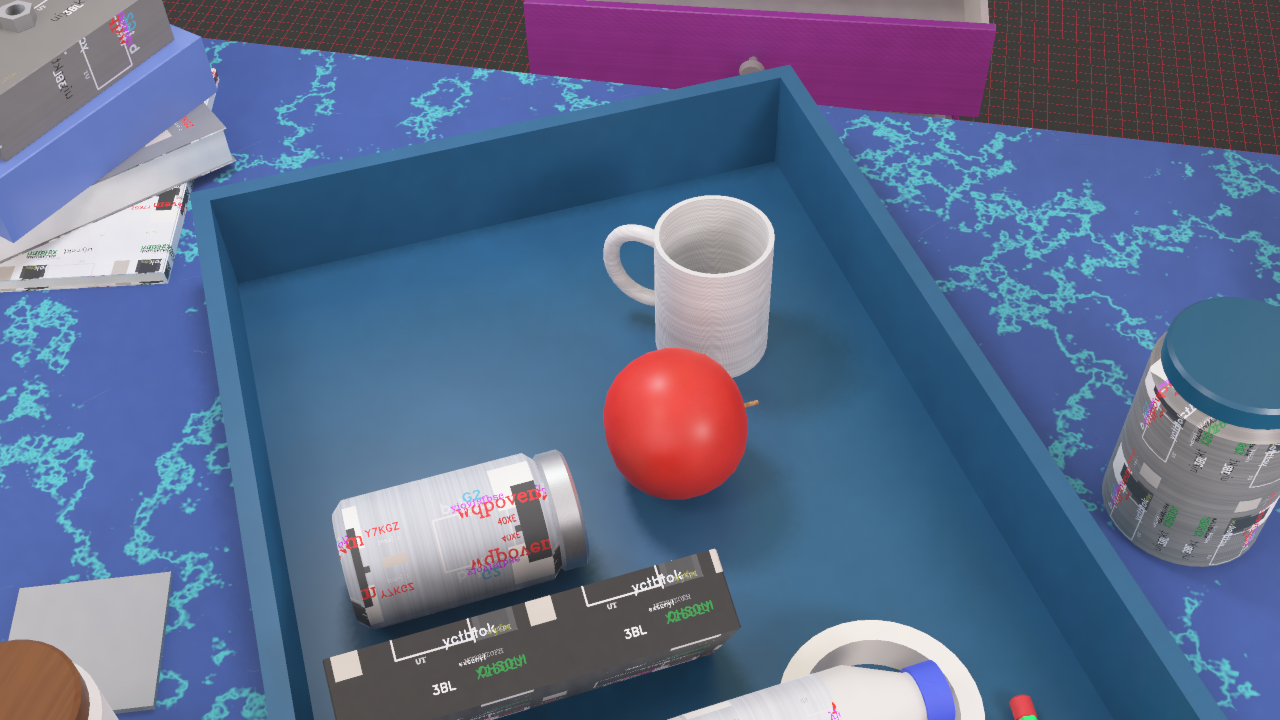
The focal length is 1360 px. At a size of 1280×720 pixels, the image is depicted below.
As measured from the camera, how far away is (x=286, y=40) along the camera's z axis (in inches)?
89.24

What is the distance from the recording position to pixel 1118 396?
32.18 inches

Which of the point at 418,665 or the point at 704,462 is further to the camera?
the point at 704,462

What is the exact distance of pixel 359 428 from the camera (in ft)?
2.653

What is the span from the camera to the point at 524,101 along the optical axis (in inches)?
40.23

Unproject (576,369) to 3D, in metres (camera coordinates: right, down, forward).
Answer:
(-0.039, 0.006, 0.837)

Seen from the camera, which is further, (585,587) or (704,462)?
(704,462)

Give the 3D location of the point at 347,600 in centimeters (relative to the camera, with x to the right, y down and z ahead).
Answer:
(-15.6, 12.9, 72.9)

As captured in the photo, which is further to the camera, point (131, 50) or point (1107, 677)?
point (131, 50)

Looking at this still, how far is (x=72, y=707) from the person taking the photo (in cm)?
56.5

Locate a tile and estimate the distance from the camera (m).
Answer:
(104, 631), 0.718 m

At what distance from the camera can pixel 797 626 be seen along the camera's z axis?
71.3 cm

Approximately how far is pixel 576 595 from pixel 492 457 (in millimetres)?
187

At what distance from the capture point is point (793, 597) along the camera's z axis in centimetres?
72.5

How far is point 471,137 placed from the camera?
876mm

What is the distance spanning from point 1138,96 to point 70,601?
1.841 m

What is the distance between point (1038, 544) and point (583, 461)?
25.6 centimetres

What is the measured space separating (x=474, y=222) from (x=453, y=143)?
2.60 inches

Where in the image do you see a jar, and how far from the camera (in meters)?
[1202,436], 0.660 meters
